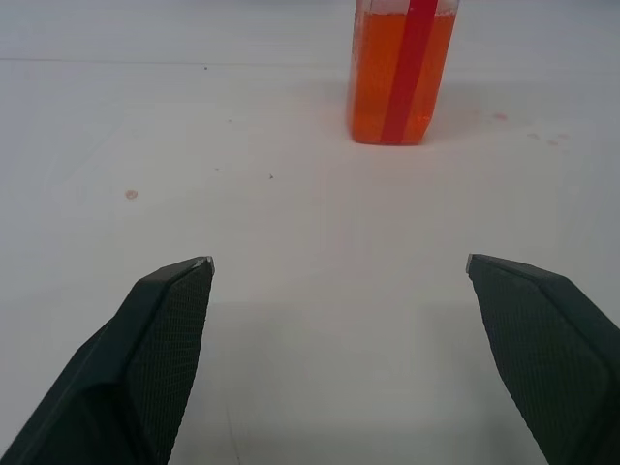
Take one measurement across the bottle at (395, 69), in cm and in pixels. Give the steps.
True span ≈ 4.3 cm
Opposite edges: (351, 66), (441, 74)
Span in the image = √((441 - 351)² + (74 - 66)²) = 90 px
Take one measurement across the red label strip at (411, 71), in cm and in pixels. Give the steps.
True span ≈ 1.2 cm
Opposite edges: (396, 68), (420, 74)
Span in the image = √((420 - 396)² + (74 - 68)²) = 25 px
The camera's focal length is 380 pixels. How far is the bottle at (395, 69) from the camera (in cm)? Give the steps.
Distance = focal length · true span / span in the image = 380 · 4.3 / 90 = 18.2 cm
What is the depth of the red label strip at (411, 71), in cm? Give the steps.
Distance = focal length · true span / span in the image = 380 · 1.2 / 25 = 18.2 cm
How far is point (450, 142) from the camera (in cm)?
20.3
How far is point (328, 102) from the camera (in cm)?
22.6
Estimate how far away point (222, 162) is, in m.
0.186
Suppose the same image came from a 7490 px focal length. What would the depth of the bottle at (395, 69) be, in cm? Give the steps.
Distance = focal length · true span / span in the image = 7490 · 4.3 / 90 = 357.9 cm
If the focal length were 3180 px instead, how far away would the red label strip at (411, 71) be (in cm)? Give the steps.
Distance = focal length · true span / span in the image = 3180 · 1.2 / 25 = 152.6 cm
